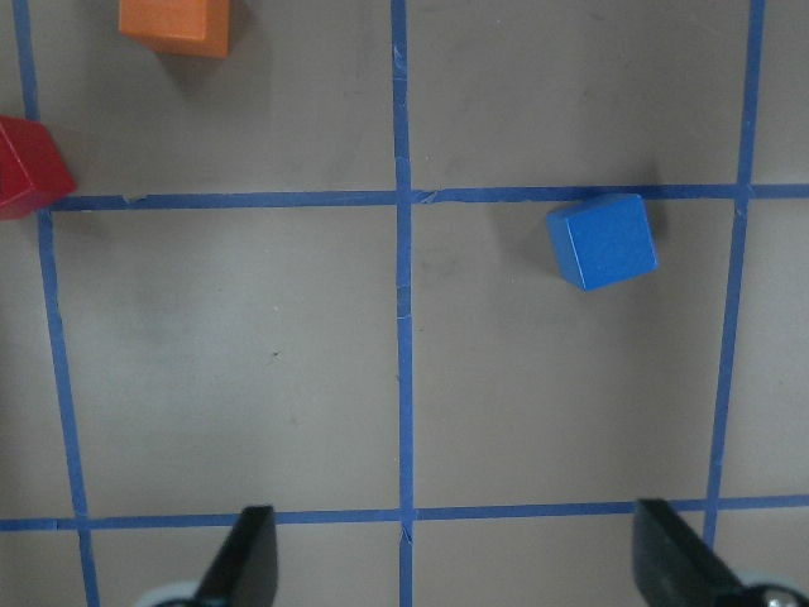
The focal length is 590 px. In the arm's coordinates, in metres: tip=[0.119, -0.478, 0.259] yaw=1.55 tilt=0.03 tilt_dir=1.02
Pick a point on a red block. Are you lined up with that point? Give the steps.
Red block: at (34, 177)
Spot straight below the gripper: (414, 337)
Gap right in the image ~ -0.226 m
Gap up in the image ~ 0.114 m
Image right, in the arm's axes = (cos(yaw), sin(yaw)) = (cos(1.55), sin(1.55)) = (0.021, 1.000)
Image up, in the arm's axes = (-sin(yaw), cos(yaw)) = (-1.000, 0.021)
Move = gap right * image right + gap up * image up = -0.226 * (0.021, 1.000) + 0.114 * (-1.000, 0.021) = (-0.119, -0.224) m
New position = tip + move = (0.119, -0.478) + (-0.119, -0.224) = (0.000, -0.702) m
Length of the move = sqrt((-0.119)**2 + (-0.224)**2) = 0.254 m
Lined up (within 0.02 m)? 0.254 >= 0.02, so no
